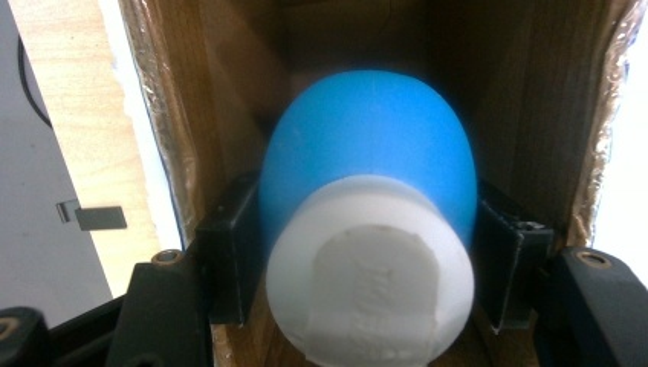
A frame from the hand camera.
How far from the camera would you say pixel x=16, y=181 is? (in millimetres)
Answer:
1085
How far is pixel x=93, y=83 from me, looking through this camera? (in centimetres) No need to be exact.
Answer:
26
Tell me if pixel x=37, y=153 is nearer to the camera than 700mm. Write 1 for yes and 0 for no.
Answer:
0
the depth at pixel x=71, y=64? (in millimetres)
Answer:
256
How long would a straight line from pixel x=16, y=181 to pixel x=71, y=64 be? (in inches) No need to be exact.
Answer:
46
